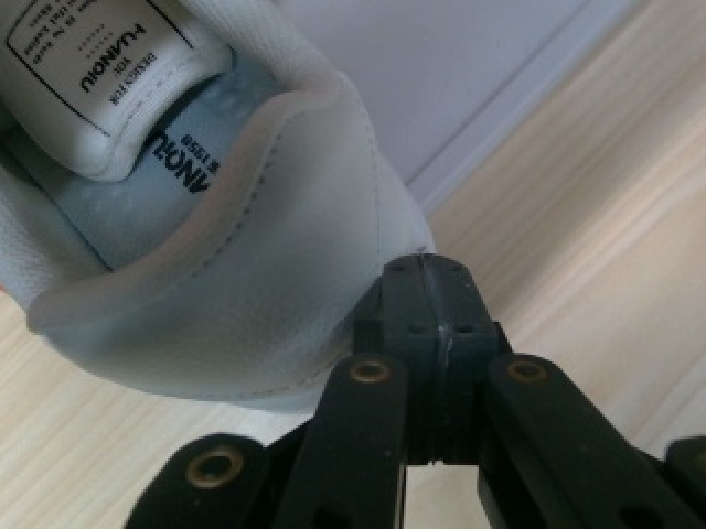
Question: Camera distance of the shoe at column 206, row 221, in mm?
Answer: 82 mm.

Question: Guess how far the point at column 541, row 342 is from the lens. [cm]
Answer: 15.3 cm.

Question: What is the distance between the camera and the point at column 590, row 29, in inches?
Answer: 6.5 in.

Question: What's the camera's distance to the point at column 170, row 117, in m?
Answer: 0.139 m.

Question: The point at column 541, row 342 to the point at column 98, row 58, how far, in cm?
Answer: 15.2 cm.

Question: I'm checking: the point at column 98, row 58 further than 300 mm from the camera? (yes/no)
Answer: No.

